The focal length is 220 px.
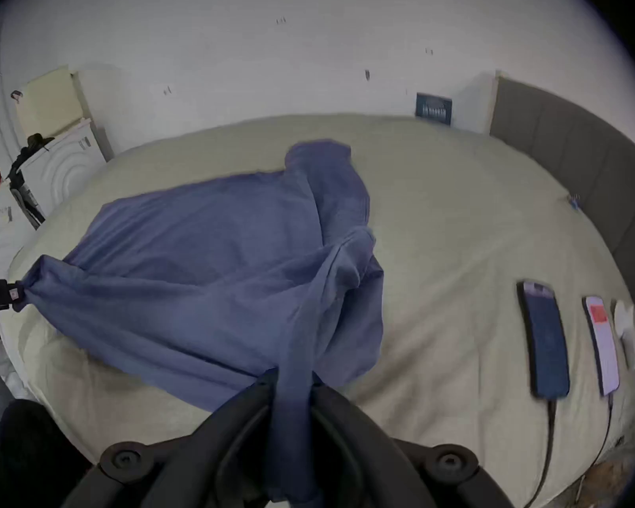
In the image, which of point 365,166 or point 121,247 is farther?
point 365,166

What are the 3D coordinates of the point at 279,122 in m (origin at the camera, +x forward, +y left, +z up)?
(0.764, 0.132, 0.508)

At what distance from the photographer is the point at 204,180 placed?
41.2 cm

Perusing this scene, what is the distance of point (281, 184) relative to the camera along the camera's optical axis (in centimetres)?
33.0

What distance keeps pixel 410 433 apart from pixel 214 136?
950 mm

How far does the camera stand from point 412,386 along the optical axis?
151 millimetres

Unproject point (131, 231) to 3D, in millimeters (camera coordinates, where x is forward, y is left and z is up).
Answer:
(285, 304, 45)

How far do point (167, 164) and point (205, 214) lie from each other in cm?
44.8

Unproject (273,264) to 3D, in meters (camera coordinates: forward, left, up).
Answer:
(0.224, 0.044, -0.011)

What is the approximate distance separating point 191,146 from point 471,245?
0.850m

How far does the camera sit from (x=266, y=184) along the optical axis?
0.332 m

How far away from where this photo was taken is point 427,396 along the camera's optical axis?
14.4cm

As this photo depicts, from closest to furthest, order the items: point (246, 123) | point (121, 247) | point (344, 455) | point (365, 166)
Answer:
1. point (344, 455)
2. point (121, 247)
3. point (365, 166)
4. point (246, 123)

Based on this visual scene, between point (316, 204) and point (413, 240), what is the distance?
129mm

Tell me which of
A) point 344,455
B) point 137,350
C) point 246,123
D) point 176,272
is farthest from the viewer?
point 246,123

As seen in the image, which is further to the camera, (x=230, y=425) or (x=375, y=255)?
(x=375, y=255)

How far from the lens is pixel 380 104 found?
851 mm

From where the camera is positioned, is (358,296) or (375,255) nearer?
(358,296)

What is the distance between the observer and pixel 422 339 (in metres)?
0.178

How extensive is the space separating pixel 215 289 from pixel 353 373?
14.9 centimetres

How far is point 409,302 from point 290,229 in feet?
0.503

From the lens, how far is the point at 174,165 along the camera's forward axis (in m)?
0.524

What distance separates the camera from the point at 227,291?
199 millimetres
